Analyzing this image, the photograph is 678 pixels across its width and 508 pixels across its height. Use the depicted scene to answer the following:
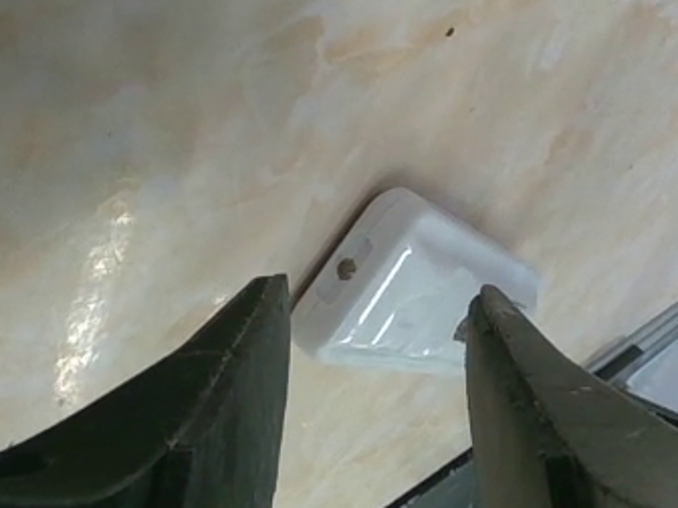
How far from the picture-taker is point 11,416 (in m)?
0.170

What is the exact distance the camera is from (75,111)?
5.25 inches

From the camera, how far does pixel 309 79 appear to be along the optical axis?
0.171 metres

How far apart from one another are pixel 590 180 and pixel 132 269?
9.01 inches

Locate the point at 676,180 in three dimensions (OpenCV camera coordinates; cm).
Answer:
(18.2, -4.0, 46.1)

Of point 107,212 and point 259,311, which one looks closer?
point 259,311

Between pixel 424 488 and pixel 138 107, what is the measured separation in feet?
1.176

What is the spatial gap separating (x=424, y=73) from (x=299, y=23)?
0.051 m

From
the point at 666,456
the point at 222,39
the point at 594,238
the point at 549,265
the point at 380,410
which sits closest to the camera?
the point at 666,456

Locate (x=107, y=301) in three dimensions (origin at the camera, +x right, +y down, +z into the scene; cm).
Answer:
(-4.4, 0.9, 16.9)

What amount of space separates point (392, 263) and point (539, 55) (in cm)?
7.7

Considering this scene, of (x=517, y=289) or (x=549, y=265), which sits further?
(x=549, y=265)

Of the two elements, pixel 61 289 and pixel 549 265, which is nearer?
pixel 61 289

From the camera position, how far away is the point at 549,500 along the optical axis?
7.3cm

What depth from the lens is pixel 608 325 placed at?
0.570m

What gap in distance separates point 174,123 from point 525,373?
0.080m

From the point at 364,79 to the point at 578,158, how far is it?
0.158 meters

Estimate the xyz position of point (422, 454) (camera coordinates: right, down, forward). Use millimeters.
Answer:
(40, 94, 418)

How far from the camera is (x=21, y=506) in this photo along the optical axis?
0.145 feet

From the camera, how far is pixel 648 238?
49.9cm

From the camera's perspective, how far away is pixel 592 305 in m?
0.494

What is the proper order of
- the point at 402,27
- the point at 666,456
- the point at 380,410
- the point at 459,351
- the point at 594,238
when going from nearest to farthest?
1. the point at 666,456
2. the point at 402,27
3. the point at 459,351
4. the point at 380,410
5. the point at 594,238

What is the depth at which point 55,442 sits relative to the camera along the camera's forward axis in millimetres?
83
